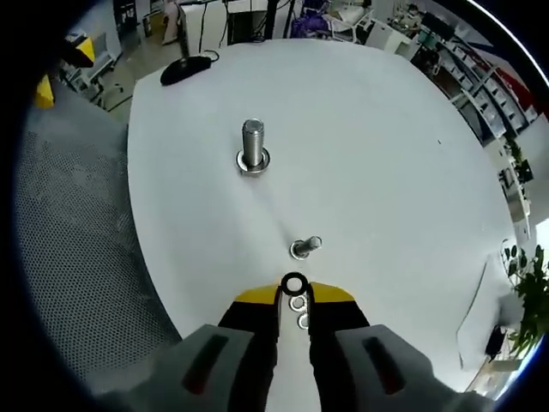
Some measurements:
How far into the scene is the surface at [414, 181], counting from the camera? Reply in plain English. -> About 24.3 centimeters.
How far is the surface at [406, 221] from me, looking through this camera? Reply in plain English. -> I'd estimate 21.5 centimeters.
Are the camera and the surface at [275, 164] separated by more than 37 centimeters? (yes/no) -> No
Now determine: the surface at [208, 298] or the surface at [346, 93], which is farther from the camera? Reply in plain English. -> My answer is the surface at [346, 93].
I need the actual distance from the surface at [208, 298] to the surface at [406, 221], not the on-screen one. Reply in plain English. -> Straight line: 26.3 centimeters.
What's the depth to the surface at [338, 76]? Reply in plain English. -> Roughly 31.2 centimeters.
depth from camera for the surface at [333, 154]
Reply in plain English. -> Roughly 22.9 centimeters.
